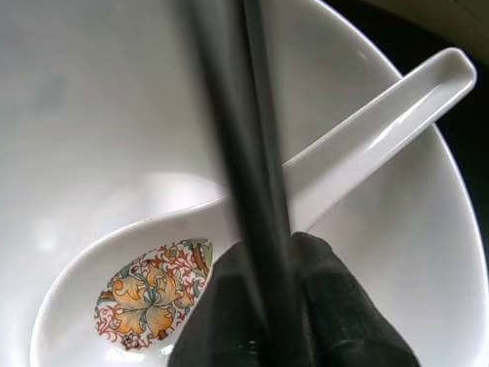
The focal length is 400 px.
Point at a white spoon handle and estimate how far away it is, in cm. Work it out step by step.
Pixel: (343, 157)
Opposite edges: (354, 112), (391, 156)
Size in the image = √((391 − 354)² + (156 − 112)²) = 57 px
Real size ≈ 1.6 cm
Depth = focal length × real size / size in the image = 400 × 1.6 / 57 = 11.2 cm
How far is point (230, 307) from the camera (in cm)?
6.5
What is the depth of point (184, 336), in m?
0.066
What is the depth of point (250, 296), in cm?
6.7
